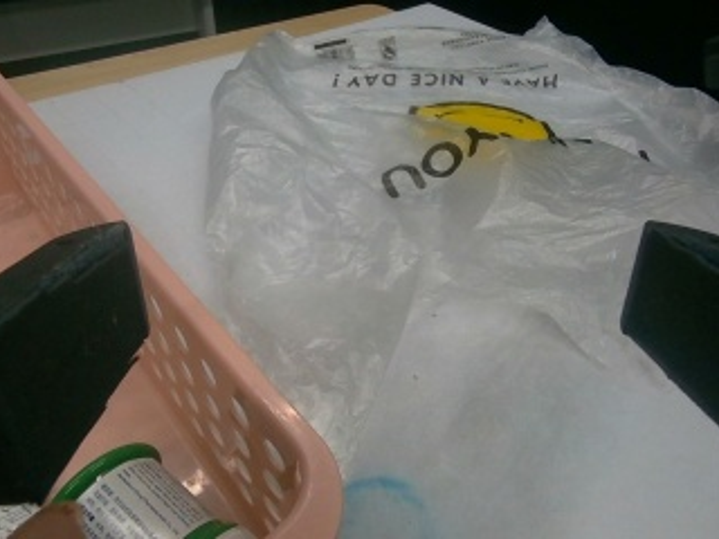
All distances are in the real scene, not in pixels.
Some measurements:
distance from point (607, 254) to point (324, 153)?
19.2 centimetres.

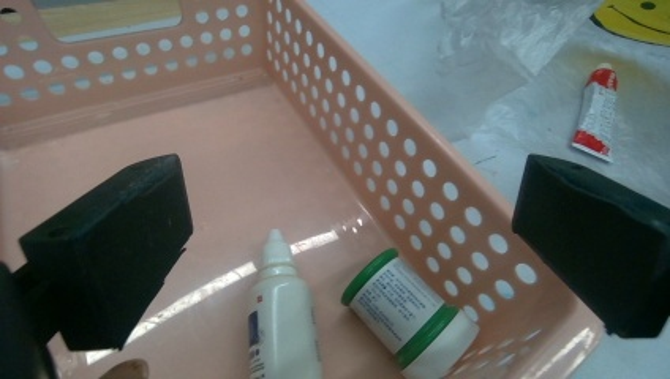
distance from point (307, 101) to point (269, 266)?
12.9 centimetres.

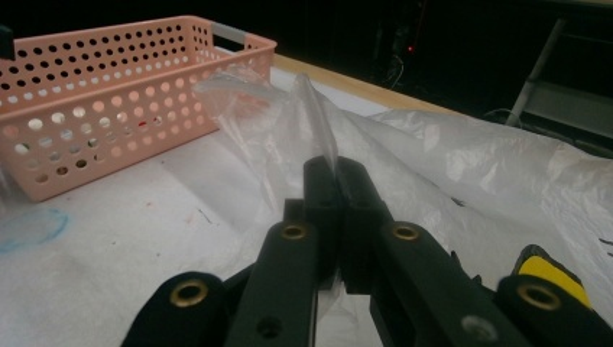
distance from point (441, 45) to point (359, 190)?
190.3 centimetres.

